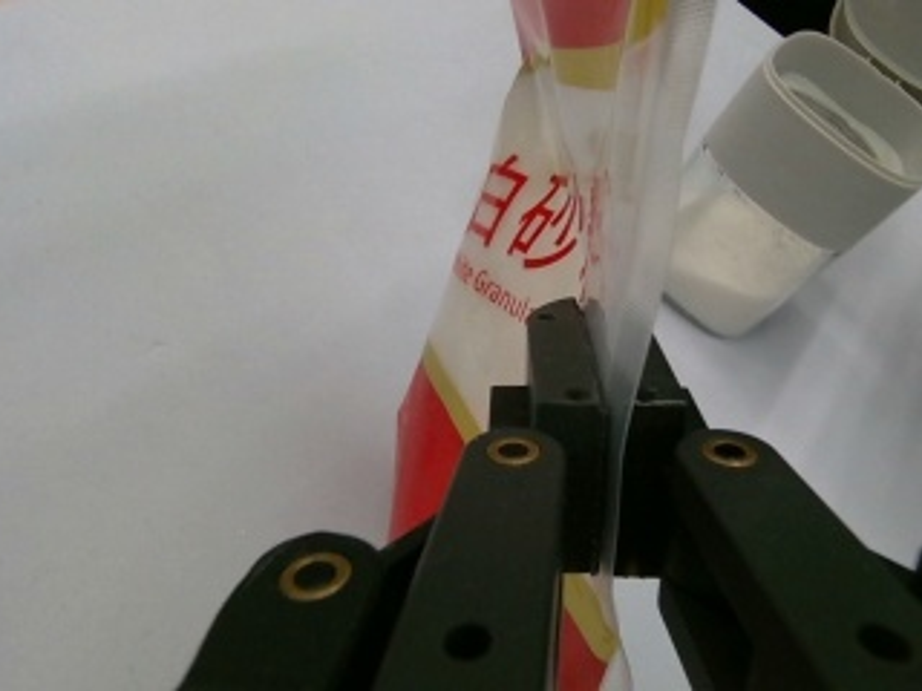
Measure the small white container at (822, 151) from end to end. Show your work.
True size ≈ 12.2 cm
Opposite edges: (690, 311), (883, 75)
Apparent size = sqrt((883 - 690)^2 + (311 - 75)^2) = 305 px
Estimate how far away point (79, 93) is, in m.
0.233
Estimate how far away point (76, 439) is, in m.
0.172
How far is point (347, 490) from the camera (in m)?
0.192
